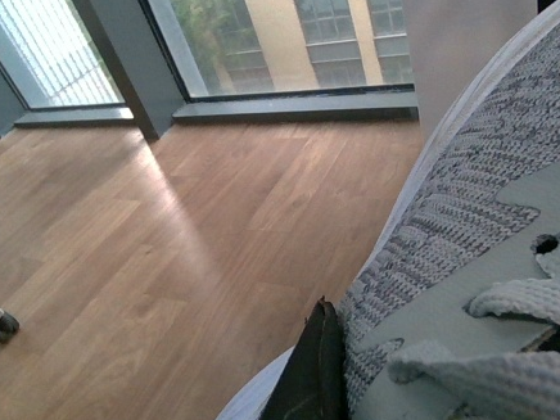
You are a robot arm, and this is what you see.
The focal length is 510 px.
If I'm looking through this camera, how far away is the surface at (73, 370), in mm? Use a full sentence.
The camera is separated from the surface at (73, 370) by 904 millimeters.
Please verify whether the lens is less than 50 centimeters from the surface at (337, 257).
nope
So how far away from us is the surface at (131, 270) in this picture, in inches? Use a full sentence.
In this image, the depth of the surface at (131, 270) is roughly 42.8 inches.
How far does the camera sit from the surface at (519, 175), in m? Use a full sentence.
The range from the camera to the surface at (519, 175) is 0.088 meters.
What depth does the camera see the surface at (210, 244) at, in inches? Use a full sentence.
The surface at (210, 244) lies at roughly 42.4 inches from the camera.
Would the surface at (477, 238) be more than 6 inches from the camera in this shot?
nope
